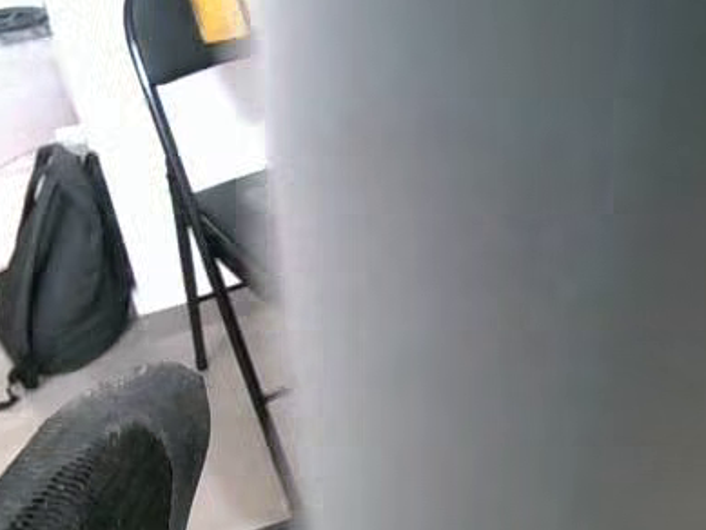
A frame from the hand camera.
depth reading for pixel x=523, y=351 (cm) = 5
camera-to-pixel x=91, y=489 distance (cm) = 7
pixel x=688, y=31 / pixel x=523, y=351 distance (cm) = 2
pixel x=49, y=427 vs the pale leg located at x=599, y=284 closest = pale leg located at x=599, y=284
